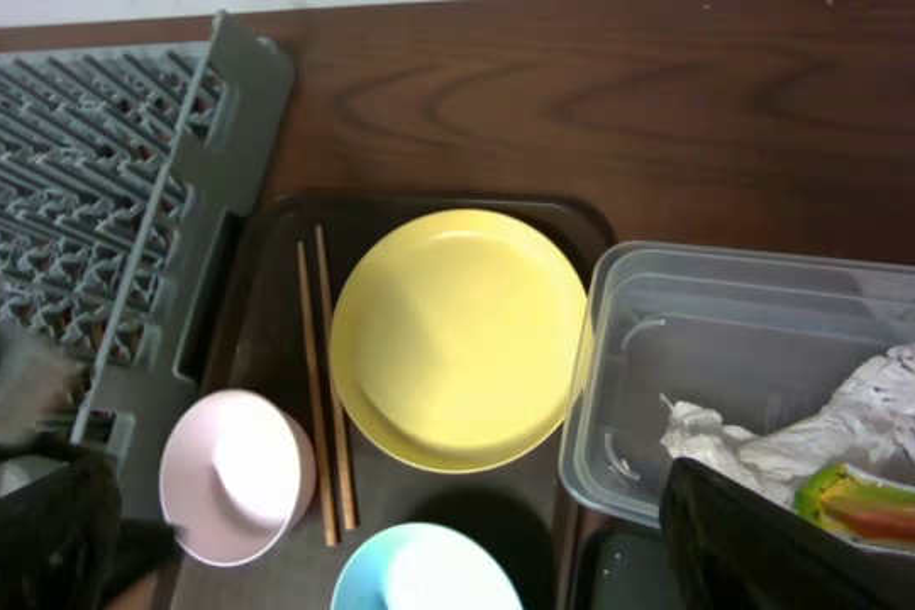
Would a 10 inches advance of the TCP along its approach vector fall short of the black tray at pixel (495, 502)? No
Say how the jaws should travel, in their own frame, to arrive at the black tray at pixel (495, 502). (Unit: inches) The gripper should go 3 inches right, 8 inches down and 8 inches forward.
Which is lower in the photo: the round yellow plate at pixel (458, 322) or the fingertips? In the photo, the fingertips appear lower than the round yellow plate at pixel (458, 322).
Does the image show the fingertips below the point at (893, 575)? No.
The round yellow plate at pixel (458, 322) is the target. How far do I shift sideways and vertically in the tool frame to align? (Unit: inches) Go 2 inches right and 4 inches down.
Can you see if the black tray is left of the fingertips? No
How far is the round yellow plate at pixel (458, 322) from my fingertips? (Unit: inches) Around 12 inches, I'd say.
